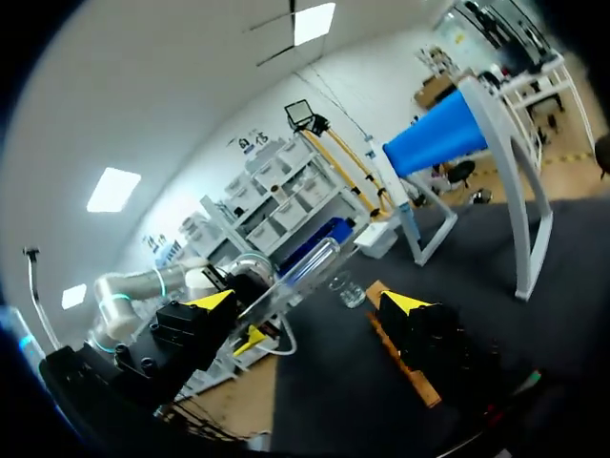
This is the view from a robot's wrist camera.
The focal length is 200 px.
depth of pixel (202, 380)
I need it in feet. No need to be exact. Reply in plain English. 6 feet, roughly.
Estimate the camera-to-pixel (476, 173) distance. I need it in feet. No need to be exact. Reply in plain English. Somewhere near 6 feet.
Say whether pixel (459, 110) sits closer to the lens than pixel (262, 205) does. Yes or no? Yes
